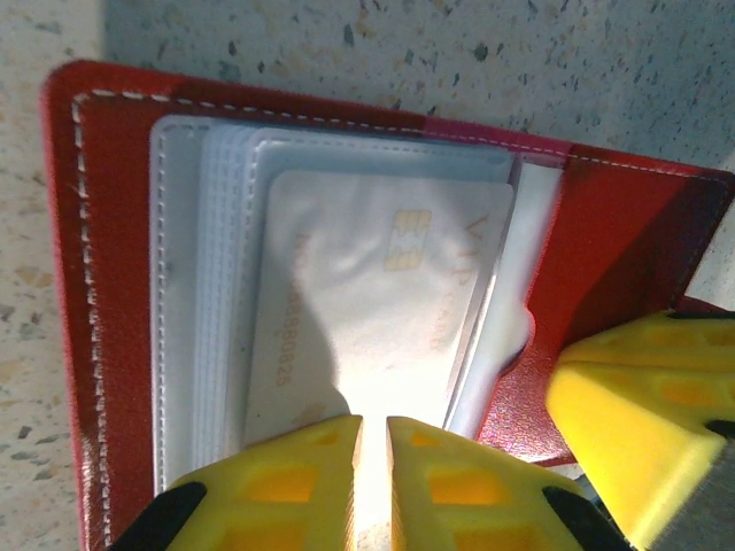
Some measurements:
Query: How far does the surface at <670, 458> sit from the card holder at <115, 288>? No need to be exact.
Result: 4 in
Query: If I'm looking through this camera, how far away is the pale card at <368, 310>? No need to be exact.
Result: 3 in
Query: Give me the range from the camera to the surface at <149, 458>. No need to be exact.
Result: 3 in
